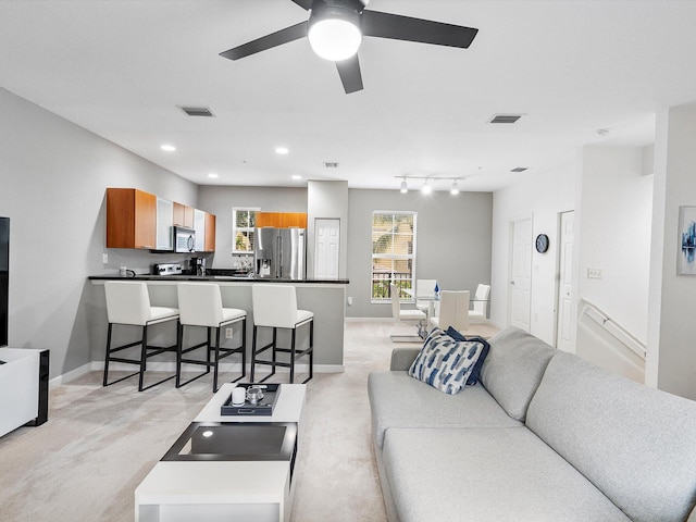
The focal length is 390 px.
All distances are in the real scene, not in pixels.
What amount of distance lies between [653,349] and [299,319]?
3.13m

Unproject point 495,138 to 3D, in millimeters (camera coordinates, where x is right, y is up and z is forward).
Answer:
(1569, 1303, 4105)

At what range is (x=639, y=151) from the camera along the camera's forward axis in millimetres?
4312

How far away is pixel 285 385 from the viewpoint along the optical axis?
8.75 feet

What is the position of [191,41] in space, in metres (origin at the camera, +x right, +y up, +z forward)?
(-0.93, 1.30, 2.29)

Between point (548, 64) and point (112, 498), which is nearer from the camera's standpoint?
point (112, 498)

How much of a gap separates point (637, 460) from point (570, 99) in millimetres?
2737

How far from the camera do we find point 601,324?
4234 mm

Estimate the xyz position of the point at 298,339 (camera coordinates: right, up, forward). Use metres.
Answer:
(-0.54, -0.86, 4.19)

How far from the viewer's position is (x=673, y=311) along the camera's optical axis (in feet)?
10.7

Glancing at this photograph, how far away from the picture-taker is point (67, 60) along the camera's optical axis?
254cm

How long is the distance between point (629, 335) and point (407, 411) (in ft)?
11.5

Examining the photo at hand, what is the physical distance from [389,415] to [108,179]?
416cm

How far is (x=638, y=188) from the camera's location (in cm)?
428

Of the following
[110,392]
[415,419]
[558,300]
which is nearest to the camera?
[415,419]

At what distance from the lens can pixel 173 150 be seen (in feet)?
15.8

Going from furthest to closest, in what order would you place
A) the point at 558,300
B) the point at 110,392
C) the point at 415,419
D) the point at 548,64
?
the point at 558,300, the point at 110,392, the point at 548,64, the point at 415,419

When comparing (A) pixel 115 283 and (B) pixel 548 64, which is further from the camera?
(A) pixel 115 283

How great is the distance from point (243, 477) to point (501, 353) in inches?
65.6

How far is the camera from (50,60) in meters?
2.54

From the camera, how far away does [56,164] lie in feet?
11.7

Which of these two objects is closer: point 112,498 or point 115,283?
point 112,498

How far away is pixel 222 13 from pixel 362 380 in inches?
130
